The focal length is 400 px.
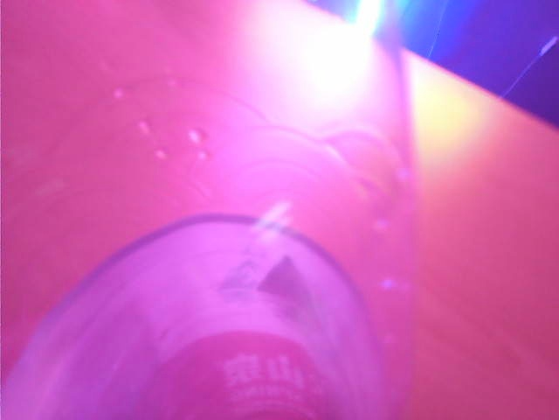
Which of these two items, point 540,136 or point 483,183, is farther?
point 540,136

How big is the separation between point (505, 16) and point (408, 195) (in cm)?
141.6

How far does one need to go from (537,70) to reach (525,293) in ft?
4.824

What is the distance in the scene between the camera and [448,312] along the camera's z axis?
28.2 centimetres

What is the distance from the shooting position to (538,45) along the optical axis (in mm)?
1408

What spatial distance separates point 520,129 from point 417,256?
0.306m

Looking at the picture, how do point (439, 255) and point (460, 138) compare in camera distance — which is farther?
point (460, 138)

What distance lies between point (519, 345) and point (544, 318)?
0.140 feet

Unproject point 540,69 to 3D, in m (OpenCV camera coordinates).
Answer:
(0.929, -0.505, 1.446)

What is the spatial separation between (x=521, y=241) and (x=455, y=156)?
0.111m

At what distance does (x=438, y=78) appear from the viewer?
1.764 feet

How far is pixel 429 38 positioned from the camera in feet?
5.216

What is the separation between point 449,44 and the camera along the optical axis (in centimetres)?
156.1

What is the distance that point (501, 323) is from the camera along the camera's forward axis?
28.8cm

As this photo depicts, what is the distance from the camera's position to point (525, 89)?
59.55 inches

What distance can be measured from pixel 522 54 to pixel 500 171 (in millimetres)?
1313

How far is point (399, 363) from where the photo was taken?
247 millimetres

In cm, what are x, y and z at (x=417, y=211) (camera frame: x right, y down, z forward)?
(11.5, 0.2, 34.6)

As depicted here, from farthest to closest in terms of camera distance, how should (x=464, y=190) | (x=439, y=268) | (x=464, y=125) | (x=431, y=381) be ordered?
1. (x=464, y=125)
2. (x=464, y=190)
3. (x=439, y=268)
4. (x=431, y=381)

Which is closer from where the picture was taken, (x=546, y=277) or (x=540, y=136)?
(x=546, y=277)

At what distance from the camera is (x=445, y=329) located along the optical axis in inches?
10.70

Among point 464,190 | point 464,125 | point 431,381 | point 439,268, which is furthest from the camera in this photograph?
point 464,125

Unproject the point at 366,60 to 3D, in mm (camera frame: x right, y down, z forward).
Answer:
(105, -190, 513)
